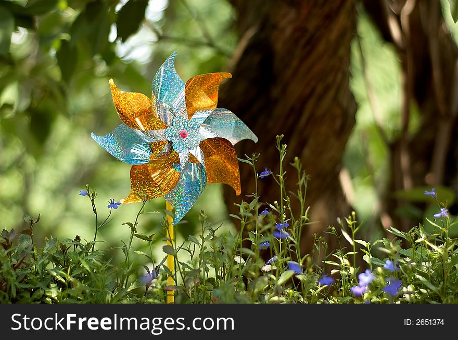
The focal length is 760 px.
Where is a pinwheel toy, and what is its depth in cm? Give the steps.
Location: (175, 141)
Edges: (173, 299), (175, 52)
Apparent span = sqrt((175 - 173)**2 + (299 - 52)**2) = 247 px
Actual span ~ 27.1 cm
Depth = focal length * actual span / apparent span = 760 * 27.1 / 247 = 83.4 cm
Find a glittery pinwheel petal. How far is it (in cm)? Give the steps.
Location: (167, 86)
Edges: (164, 121), (172, 53)
Apparent span = sqrt((172 - 164)**2 + (121 - 53)**2) = 68 px
Actual span ~ 7.6 cm
Depth = focal length * actual span / apparent span = 760 * 7.6 / 68 = 84.9 cm
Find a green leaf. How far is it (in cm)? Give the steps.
Location: (67, 59)
Edges: (66, 40), (67, 82)
Apparent span = sqrt((67 - 66)**2 + (82 - 40)**2) = 42 px
Actual span ~ 5.6 cm
Depth = focal length * actual span / apparent span = 760 * 5.6 / 42 = 101.3 cm
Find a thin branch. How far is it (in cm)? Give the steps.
Location: (371, 94)
Edges: (357, 32), (385, 144)
Apparent span = sqrt((385 - 357)**2 + (144 - 32)**2) = 115 px
Actual span ~ 20.7 cm
Depth = focal length * actual span / apparent span = 760 * 20.7 / 115 = 136.8 cm
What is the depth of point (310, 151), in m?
1.118
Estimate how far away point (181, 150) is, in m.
0.826
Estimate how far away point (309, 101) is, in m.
1.089
